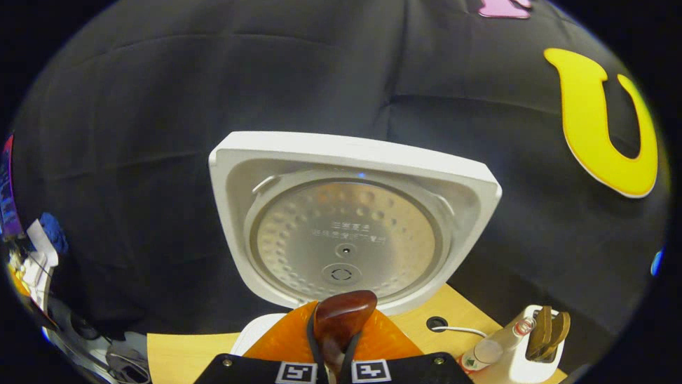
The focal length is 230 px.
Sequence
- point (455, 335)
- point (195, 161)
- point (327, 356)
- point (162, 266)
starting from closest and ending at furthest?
1. point (327, 356)
2. point (455, 335)
3. point (162, 266)
4. point (195, 161)

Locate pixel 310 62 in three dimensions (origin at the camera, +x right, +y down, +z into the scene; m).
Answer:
(-0.089, -0.458, 0.588)

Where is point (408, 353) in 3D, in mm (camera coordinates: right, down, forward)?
(31, 78, 70)

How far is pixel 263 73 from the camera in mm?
556

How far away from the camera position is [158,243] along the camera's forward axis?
17.46 inches

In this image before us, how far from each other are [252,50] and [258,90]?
164 mm

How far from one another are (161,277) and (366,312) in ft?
2.065

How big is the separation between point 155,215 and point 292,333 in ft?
2.029

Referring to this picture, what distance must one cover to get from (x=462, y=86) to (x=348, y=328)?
1.742 ft

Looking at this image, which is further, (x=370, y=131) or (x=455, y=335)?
(x=370, y=131)

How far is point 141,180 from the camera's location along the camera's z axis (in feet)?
1.473

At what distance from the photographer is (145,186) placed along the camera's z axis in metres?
0.456

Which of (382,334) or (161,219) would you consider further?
(161,219)

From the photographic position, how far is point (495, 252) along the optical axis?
40.0 centimetres

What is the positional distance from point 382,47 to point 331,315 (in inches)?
25.35

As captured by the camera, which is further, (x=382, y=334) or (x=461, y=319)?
(x=461, y=319)

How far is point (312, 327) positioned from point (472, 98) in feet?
1.719

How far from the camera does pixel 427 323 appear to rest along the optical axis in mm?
412

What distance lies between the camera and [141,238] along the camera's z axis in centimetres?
41.7

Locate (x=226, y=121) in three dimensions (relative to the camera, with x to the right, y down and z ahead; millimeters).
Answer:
(-329, -237, 563)

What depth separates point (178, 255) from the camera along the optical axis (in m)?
0.474

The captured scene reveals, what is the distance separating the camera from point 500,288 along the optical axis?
15.19 inches

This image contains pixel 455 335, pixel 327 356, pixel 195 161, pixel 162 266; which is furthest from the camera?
pixel 195 161
